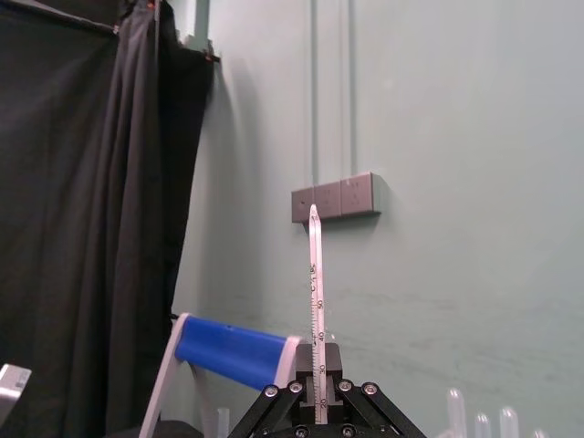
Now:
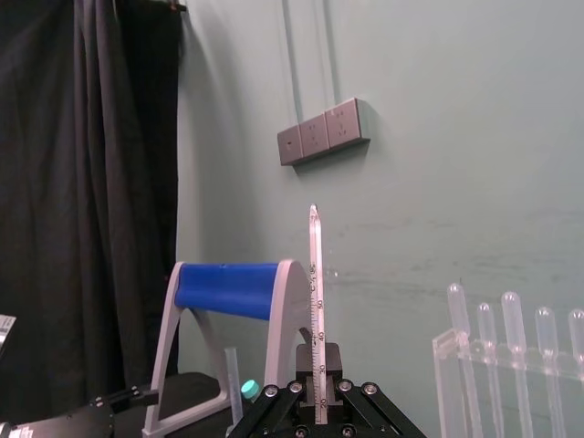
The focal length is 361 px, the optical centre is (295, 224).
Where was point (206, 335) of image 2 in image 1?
[200, 390]
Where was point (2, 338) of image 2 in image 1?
[17, 394]
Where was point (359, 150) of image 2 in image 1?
[369, 220]
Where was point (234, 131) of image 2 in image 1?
[249, 180]
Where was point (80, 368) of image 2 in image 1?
[61, 399]
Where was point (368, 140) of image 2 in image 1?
[379, 213]
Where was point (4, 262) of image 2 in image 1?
[5, 281]
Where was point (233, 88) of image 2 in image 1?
[254, 140]
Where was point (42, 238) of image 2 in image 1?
[47, 261]
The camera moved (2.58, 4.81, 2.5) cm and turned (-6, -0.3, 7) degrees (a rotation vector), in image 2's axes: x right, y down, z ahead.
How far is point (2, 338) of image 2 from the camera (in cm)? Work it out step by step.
Same point in image 1: (17, 394)
Lens distortion: small
Without the rotation = (17, 394) rotated by (6, 0.3, -7) degrees = (52, 380)
Shift in x = 52 - 2 = 50 px
Pixels from centre = 52 - 295 = -243 px
Depth = (focal length · move right - pixels from centre · move ahead) / shift = (361 · 2.58 - (-243) · 2.5) / 50 = (931.38 - (-607.5)) / 50 = 1538.88 / 50 = 30.8 cm
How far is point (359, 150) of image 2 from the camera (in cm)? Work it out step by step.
Same point in image 1: (369, 220)
Lens distortion: small
Without the rotation = (369, 220) rotated by (6, 0.3, -7) degrees = (368, 173)
Shift in y = 173 - 150 = 23 px
Pixels from centre = 173 - 224 = -51 px
Depth = (focal length · move down - pixels from centre · move ahead) / shift = (361 · 4.81 - (-51) · 2.5) / 23 = (1736.41 - (-127.5)) / 23 = 1863.91 / 23 = 81.0 cm
